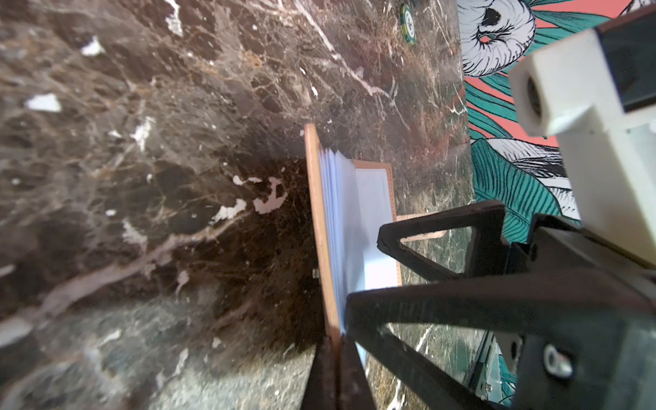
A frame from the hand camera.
<question>Depth comparison between pixel (x=277, y=124) and the card holder at (x=319, y=226): which is farther? Answer in a sentence.</question>
<answer>My answer is pixel (x=277, y=124).</answer>
<question>What distance separates pixel (x=555, y=282) from the camera? Roughly is fine. Answer in a sentence.</question>
<answer>That's 8 centimeters.</answer>
<question>depth of pixel (x=490, y=179)
Roughly is fine. Tell me briefly.</question>
<answer>Looks like 62 centimeters.</answer>
<question>Determine the distance from the card holder at (x=319, y=226) to pixel (x=372, y=83). Roughly is fine. Answer in a sentence.</question>
<answer>I get 17 centimeters.</answer>
<question>Okay, pixel (x=372, y=83) versus pixel (x=442, y=310): which one's closer to the camera? Tell me briefly.</question>
<answer>Pixel (x=442, y=310), by the look of it.</answer>
<question>What's the depth to pixel (x=220, y=164)? Roughly is fine. Tell me briefly.</question>
<answer>Roughly 11 centimeters from the viewpoint.</answer>
<question>Tell me how far into the scene pixel (x=466, y=63) sits, measured from the camera. Roughly is fine. Tell me briefly.</question>
<answer>Estimated at 64 centimeters.</answer>
